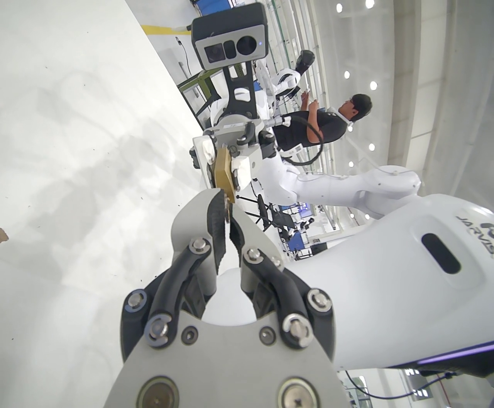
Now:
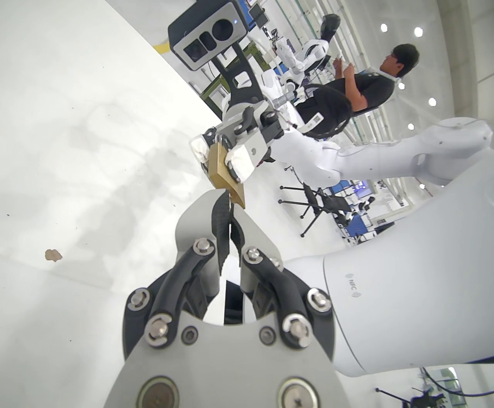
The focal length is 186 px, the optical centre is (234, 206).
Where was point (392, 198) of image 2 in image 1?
[327, 221]
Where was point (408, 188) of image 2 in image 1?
[341, 215]
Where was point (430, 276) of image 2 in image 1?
[362, 291]
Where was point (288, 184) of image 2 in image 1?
[244, 194]
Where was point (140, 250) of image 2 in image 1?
[101, 243]
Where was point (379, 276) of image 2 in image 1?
[322, 288]
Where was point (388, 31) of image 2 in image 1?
[349, 78]
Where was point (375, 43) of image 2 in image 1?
[336, 86]
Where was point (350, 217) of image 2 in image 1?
[292, 233]
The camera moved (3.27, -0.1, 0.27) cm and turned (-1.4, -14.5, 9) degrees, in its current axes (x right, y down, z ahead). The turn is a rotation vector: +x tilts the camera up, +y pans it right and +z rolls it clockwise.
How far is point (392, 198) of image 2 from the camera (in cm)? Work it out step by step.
In image 1: (327, 221)
Lens distortion: too large to triangulate
Depth ≈ 448.6 cm
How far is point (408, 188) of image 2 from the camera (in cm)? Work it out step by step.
In image 1: (341, 215)
Lens distortion: too large to triangulate
Depth ≈ 441.6 cm
